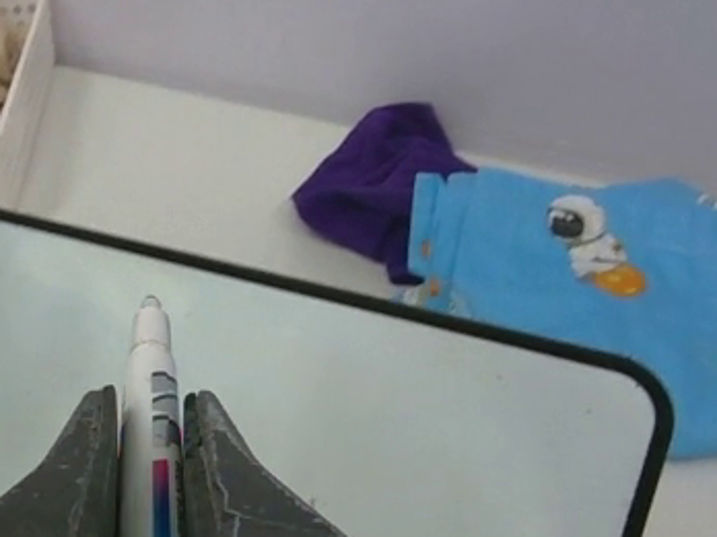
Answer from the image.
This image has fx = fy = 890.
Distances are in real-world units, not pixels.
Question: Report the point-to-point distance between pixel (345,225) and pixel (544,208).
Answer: 13.0 centimeters

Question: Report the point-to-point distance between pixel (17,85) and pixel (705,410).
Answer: 52.4 centimeters

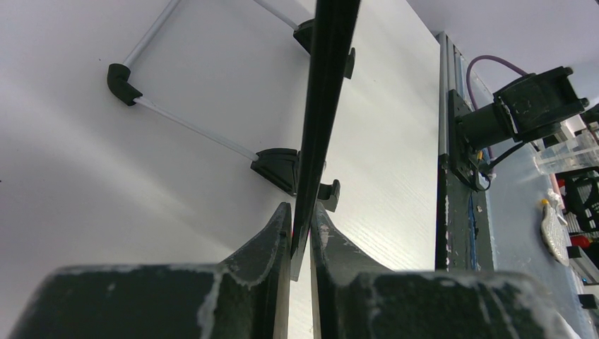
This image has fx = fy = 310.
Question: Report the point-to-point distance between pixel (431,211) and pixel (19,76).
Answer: 37.8 centimeters

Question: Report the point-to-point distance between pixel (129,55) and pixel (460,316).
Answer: 21.6 centimeters

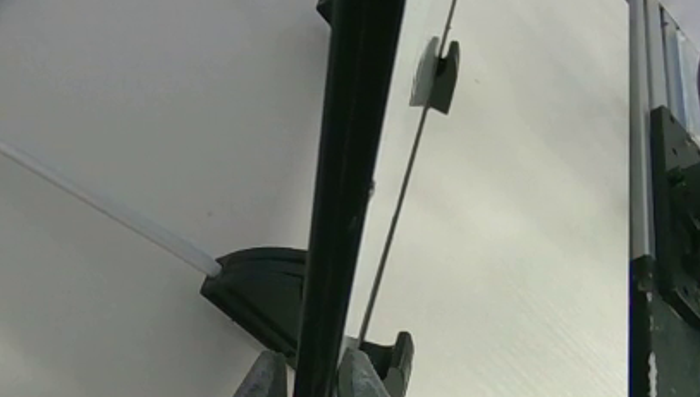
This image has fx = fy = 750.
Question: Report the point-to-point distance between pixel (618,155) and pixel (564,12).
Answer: 11.7 centimeters

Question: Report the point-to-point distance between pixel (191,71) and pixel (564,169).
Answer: 25.6 centimeters

